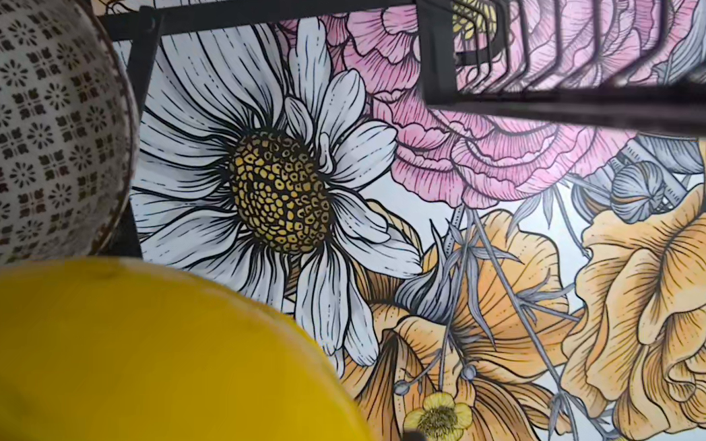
Please compute the straight-line distance between point (97,230) and point (550,431). In meters, please. Leave out the unit.
=> 0.446
Please compute the straight-line distance between point (607,166) and point (296,265). In meters, please. Leave out the unit.
=> 0.282
Please compute the straight-line distance between point (405,382) and point (329,287). In meters, please. Leave out the unit.
=> 0.114
depth check: point (97,230) vs point (285,89), which is farther
=> point (285,89)
Let me know the depth of point (607,166). In meters, please. Leave out the unit.
=> 0.379
Tell me how far into the scene point (329,287) sits, measured from the camera. In meters, please. Leave out the unit.
=> 0.403
From this vantage point, how far off is point (405,382), in meters? Leave out the unit.
=> 0.428
